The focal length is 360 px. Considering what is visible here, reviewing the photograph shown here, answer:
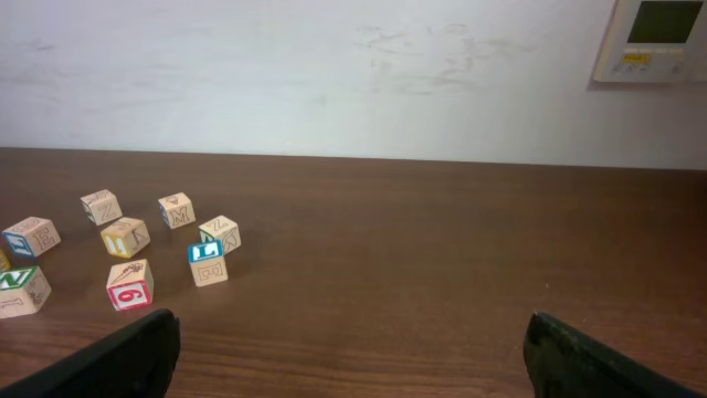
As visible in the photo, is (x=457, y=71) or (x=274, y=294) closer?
(x=274, y=294)

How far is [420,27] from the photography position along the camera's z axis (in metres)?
0.528

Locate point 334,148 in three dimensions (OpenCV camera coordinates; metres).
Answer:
(-0.028, -0.086, 0.630)

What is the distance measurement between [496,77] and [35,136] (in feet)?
2.673

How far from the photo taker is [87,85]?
601mm

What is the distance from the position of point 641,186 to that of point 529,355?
2.017 ft

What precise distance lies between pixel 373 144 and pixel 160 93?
371 mm

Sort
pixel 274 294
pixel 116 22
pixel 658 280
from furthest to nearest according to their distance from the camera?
pixel 116 22
pixel 658 280
pixel 274 294

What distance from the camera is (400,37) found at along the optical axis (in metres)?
0.536

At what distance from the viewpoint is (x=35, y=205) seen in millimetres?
483

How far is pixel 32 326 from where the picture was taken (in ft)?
0.999

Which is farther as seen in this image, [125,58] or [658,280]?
[125,58]

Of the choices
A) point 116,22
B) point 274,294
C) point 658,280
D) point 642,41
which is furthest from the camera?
point 116,22

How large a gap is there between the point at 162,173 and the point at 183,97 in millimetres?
133

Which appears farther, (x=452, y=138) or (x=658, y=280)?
(x=452, y=138)

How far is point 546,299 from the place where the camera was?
0.340 m

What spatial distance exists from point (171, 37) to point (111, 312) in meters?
0.431

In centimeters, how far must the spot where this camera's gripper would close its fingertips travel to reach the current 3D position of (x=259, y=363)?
21.7

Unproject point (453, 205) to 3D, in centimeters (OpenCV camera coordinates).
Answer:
(14.3, 1.0, 49.6)

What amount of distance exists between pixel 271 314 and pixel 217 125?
412 mm

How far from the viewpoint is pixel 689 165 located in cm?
60.9

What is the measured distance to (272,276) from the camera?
364mm

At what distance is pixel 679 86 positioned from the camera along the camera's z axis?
0.547 m

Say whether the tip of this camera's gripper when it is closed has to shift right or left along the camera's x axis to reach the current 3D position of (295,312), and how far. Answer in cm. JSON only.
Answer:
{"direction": "left", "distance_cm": 4.9}

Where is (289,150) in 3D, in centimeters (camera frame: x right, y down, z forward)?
(-10.7, -8.3, 63.7)

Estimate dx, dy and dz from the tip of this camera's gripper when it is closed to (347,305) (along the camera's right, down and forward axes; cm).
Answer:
(-0.2, 6.5, 23.5)

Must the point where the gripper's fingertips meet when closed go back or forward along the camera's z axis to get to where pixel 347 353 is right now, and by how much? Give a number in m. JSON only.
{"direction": "forward", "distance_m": 0.191}
